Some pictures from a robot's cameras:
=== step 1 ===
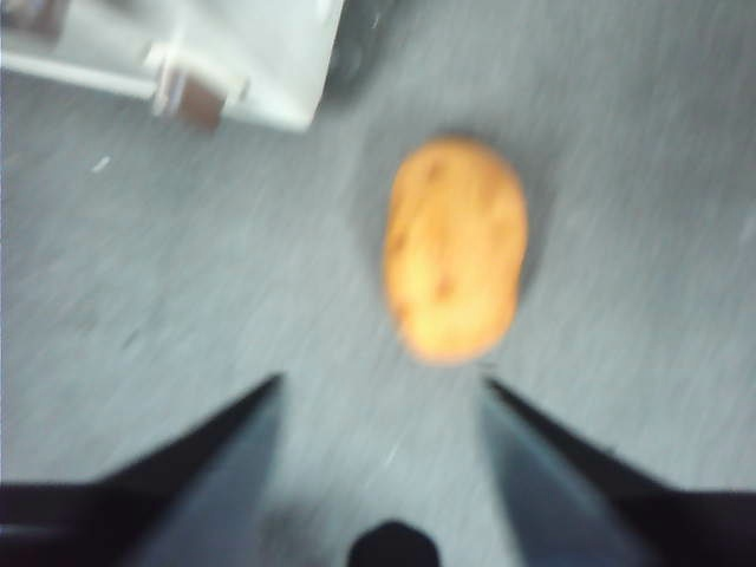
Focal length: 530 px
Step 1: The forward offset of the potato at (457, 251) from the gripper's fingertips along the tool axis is 9 cm.
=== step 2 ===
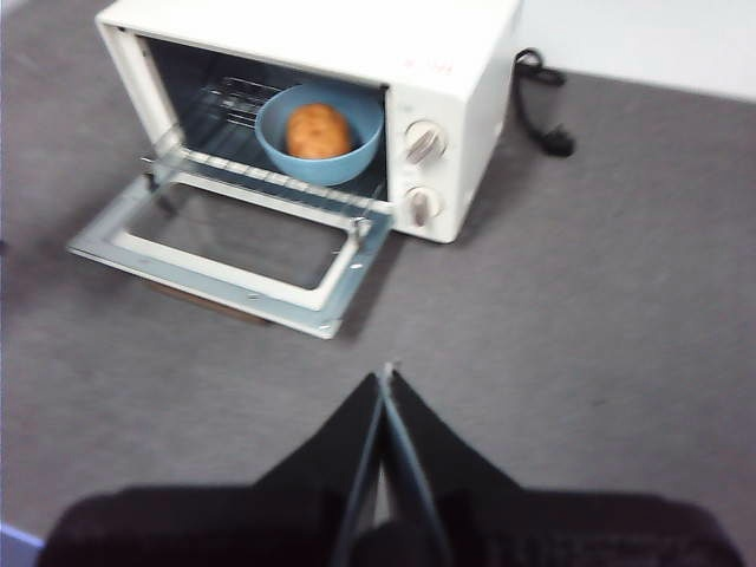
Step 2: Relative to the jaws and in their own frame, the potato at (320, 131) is 6 cm left, 2 cm up and 39 cm forward.
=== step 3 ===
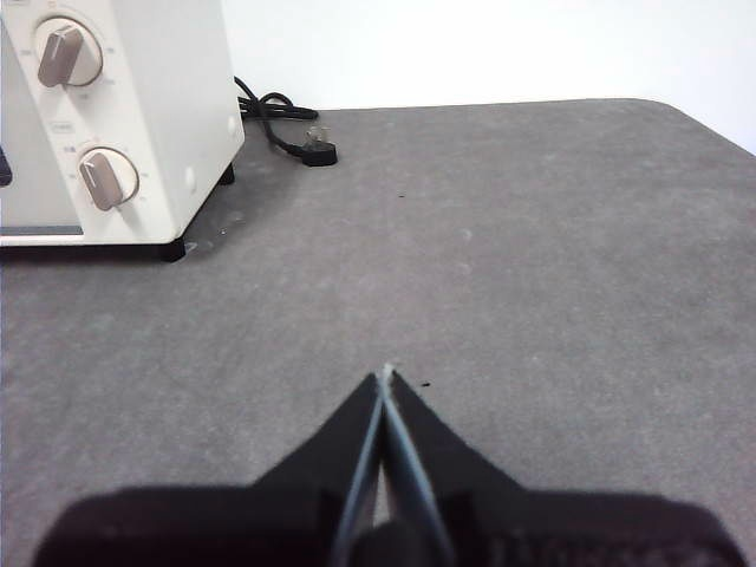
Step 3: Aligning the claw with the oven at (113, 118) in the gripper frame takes 16 cm left and 5 cm up.
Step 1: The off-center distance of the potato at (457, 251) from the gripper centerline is 3 cm right.
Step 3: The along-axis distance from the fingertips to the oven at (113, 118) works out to 22 cm.
